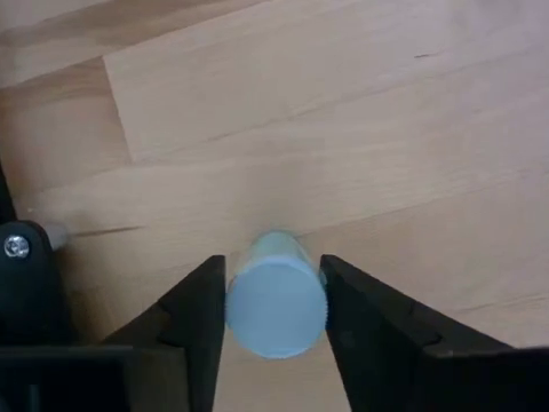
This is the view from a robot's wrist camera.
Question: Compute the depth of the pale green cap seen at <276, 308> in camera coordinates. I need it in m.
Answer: 0.093 meters

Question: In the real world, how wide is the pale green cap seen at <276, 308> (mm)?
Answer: 25 millimeters

